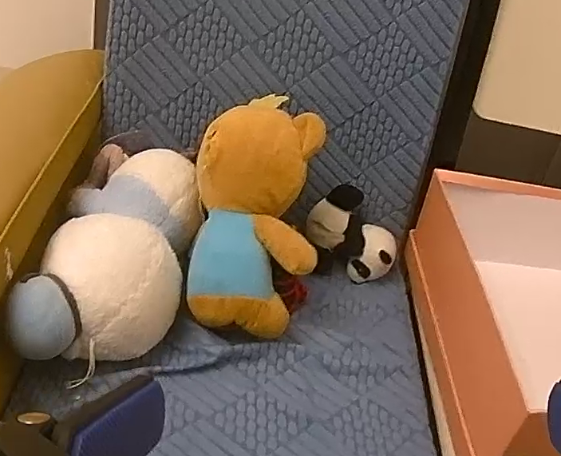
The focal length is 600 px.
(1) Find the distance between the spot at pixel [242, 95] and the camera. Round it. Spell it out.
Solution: Sixty-three centimetres
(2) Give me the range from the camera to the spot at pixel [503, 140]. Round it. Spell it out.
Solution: Eighty-six centimetres
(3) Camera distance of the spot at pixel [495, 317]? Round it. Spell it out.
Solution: Forty-six centimetres
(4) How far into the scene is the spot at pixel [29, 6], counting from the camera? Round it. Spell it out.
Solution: Eighty-nine centimetres
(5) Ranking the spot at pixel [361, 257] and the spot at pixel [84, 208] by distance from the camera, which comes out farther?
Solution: The spot at pixel [361, 257]
